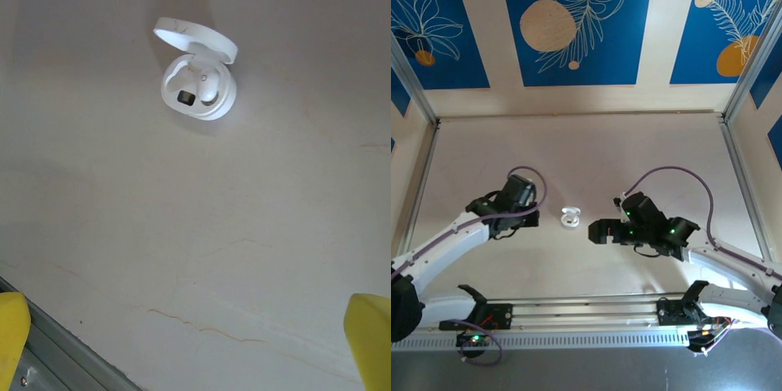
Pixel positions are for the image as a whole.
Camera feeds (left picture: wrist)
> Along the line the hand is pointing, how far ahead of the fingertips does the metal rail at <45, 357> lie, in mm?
149 mm
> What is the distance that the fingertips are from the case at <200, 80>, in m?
0.16 m
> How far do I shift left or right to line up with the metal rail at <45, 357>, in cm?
left: 14 cm
